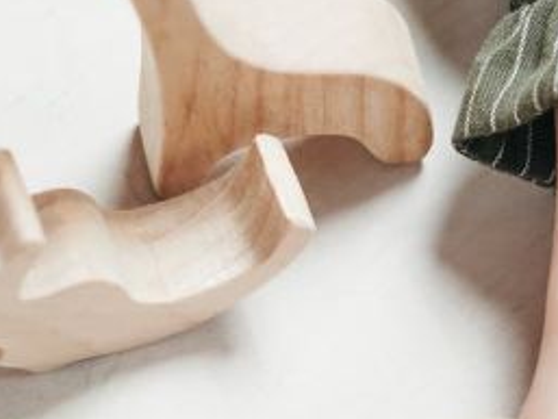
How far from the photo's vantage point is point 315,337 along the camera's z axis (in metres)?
0.45

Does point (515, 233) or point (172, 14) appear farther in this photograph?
point (515, 233)

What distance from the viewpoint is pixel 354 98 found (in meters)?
0.45

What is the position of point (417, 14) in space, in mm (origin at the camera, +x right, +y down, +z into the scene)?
(42, -59, 503)

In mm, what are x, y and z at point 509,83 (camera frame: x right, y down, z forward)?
(62, -34, 454)

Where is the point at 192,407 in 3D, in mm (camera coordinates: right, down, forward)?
(-23, 51, 437)

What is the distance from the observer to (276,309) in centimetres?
45

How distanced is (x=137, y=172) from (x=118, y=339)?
6 cm

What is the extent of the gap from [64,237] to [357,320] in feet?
0.30

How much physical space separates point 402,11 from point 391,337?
0.35ft

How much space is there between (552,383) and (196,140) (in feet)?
0.36

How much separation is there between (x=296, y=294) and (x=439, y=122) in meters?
0.07

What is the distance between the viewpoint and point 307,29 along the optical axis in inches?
17.2

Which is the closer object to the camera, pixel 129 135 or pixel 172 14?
pixel 172 14

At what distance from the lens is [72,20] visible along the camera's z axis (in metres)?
0.49

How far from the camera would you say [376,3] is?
46 centimetres

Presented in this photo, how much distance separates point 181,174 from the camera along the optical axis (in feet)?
1.48

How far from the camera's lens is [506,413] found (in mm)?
445

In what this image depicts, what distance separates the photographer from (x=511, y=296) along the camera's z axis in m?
0.46

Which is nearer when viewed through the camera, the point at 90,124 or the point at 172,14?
the point at 172,14

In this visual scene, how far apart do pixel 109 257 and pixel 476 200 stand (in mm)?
118
